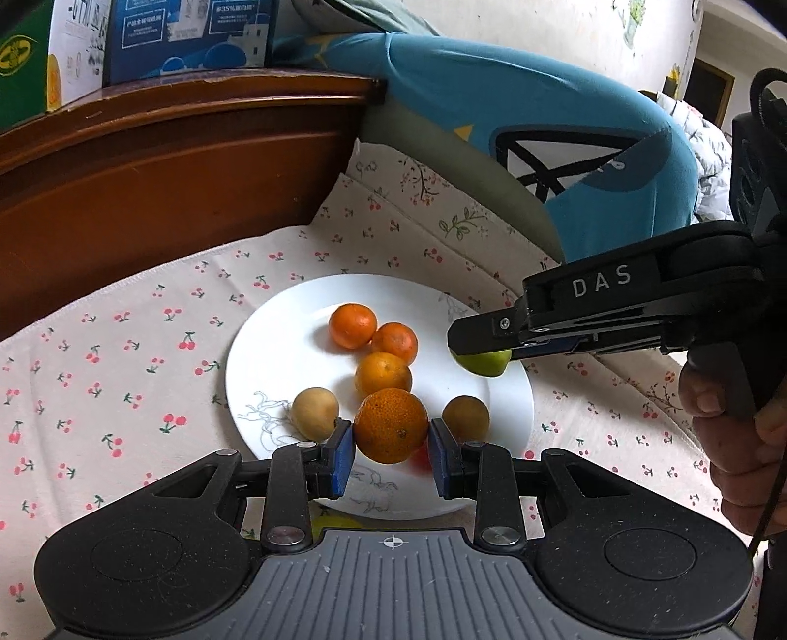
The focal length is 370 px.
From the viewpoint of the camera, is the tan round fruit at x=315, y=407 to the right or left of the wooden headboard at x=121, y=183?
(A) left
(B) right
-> B
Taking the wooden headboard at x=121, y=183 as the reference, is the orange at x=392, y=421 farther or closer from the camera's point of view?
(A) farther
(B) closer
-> B
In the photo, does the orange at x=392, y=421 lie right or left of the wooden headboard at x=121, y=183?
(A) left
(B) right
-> B
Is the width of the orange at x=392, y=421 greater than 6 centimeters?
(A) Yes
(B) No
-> B
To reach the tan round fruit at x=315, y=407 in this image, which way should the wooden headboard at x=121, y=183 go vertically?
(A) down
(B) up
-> A
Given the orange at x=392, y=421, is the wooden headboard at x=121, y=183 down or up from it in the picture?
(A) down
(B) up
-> B
